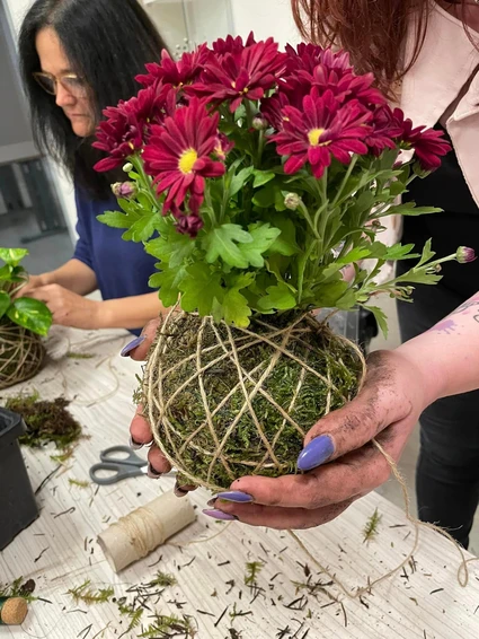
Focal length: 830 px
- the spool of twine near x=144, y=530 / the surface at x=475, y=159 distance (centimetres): 48.4
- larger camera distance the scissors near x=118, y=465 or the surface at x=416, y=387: scissors near x=118, y=465
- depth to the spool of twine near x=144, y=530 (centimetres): 81.9
